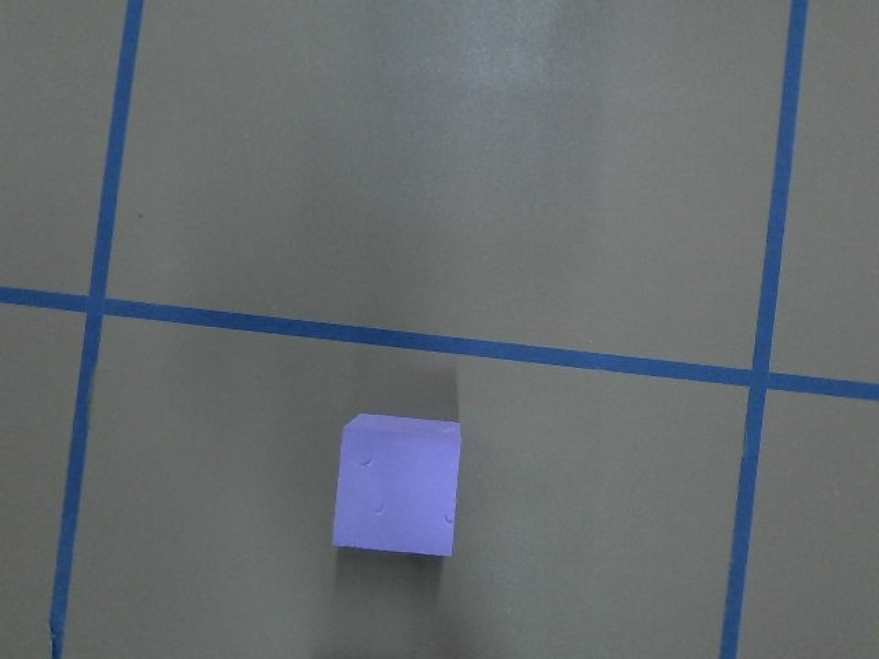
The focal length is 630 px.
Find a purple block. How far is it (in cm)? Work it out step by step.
Position in the image: (398, 466)
Edge pixels: (338, 479), (455, 489)
Apparent size = √((455 − 338)² + (489 − 479)²) = 117 px
Physical size ≈ 6.0 cm
Distance = focal length × physical size / apparent size = 630 × 6.0 / 117 = 32.3 cm
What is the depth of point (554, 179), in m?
0.38
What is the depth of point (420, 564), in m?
0.38
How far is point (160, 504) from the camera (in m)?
0.38
